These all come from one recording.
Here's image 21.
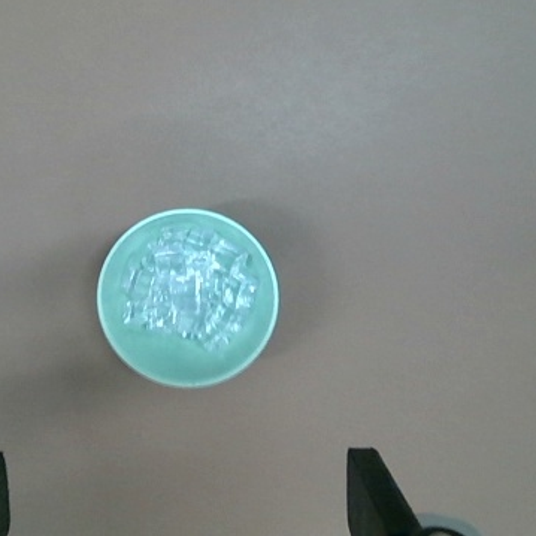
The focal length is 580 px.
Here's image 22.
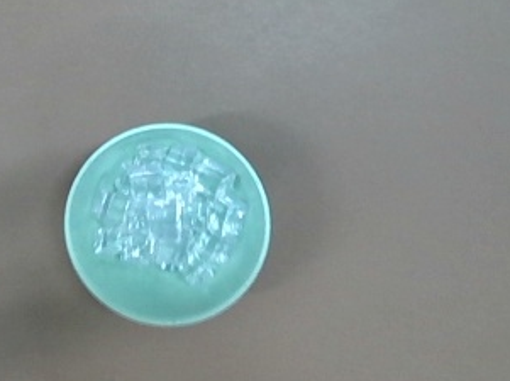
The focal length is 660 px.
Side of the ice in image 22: left.
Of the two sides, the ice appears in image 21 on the left.
